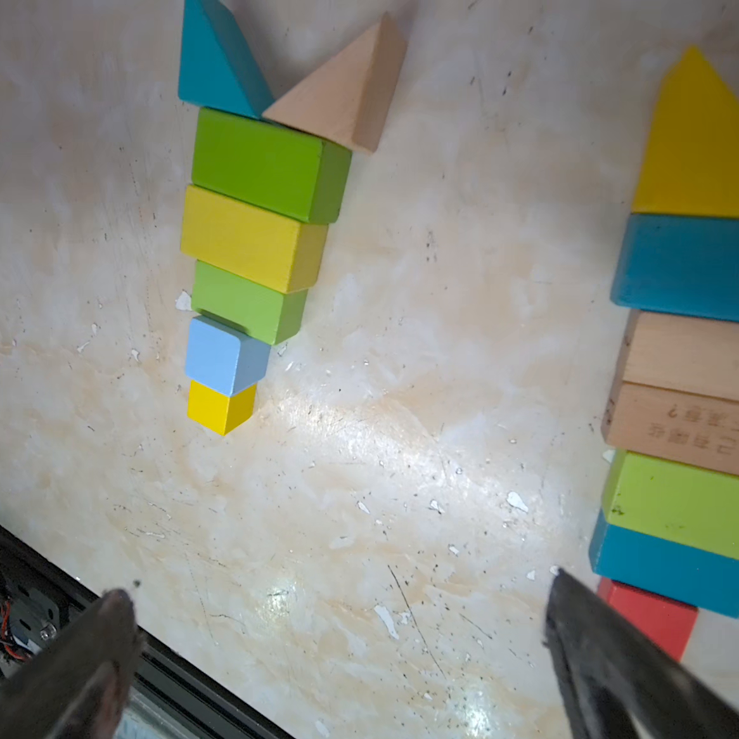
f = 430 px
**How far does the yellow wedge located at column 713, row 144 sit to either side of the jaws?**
10.4 centimetres to the right

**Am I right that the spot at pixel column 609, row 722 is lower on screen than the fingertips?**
yes

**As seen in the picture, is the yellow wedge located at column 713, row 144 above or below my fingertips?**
above

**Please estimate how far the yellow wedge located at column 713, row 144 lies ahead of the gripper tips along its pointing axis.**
7.3 centimetres

